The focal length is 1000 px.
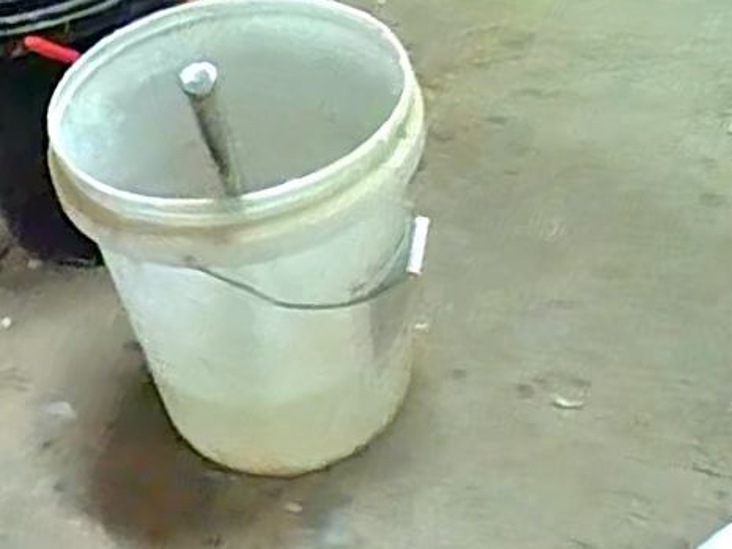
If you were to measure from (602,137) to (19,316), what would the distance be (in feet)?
2.78

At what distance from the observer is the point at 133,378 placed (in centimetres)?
111.4

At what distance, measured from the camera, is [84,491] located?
3.352 ft

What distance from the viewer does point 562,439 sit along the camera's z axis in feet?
3.42

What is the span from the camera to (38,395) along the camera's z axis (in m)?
1.13

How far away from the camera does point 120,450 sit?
1.06 meters

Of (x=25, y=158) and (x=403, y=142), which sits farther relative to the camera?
(x=25, y=158)

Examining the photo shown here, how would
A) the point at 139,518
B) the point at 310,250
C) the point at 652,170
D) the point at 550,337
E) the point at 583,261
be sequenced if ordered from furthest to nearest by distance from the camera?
the point at 652,170 > the point at 583,261 > the point at 550,337 > the point at 139,518 > the point at 310,250

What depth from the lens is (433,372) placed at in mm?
1120

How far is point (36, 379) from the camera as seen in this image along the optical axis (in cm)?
115.1

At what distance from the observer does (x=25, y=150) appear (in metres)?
1.14

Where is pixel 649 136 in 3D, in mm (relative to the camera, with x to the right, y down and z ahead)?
(413, -202, 1465)

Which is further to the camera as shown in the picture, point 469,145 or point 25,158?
point 469,145

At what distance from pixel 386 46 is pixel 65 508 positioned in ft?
1.83

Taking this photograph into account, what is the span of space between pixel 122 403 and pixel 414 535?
358mm

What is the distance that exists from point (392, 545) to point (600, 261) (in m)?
0.49

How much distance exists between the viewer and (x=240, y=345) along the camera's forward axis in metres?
0.88

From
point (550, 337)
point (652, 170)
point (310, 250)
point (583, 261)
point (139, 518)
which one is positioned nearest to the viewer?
point (310, 250)

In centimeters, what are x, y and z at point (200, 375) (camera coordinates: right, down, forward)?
(-15.6, 9.5, 94.5)

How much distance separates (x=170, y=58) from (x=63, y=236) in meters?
0.36

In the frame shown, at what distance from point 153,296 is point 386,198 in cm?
21.6

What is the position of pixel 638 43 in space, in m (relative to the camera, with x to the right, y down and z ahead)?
(0.448, -0.381, 1.651)

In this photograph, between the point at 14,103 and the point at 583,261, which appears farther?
the point at 583,261
